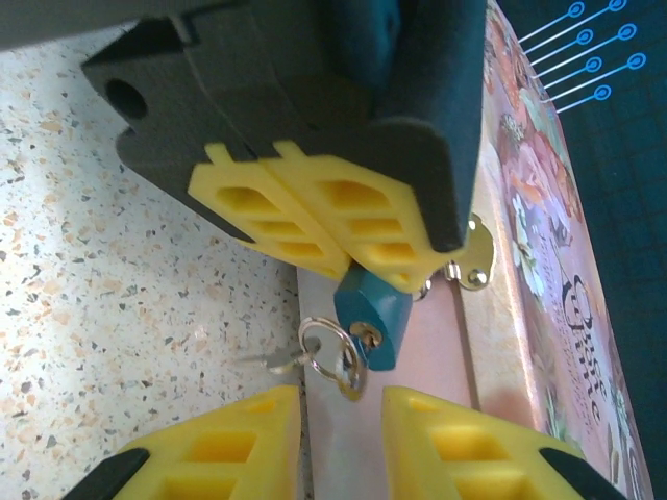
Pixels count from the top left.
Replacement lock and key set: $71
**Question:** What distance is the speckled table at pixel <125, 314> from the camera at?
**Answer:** ~13.2cm

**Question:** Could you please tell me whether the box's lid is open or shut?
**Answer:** The box's lid appears to be shut.

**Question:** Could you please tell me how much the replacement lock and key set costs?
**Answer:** The replacement lock and key set costs $71.

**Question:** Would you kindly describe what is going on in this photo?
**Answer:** A dark gripper with yellow fingers is at a blue padlock on the front of a box decorated with flowers. A metal ring with keys hangs from the padlock, and the box rests on a pale, speckled surface. Two more yellow fingers reach in from the bottom edge of the photo.

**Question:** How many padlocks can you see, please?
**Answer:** Just one padlock.

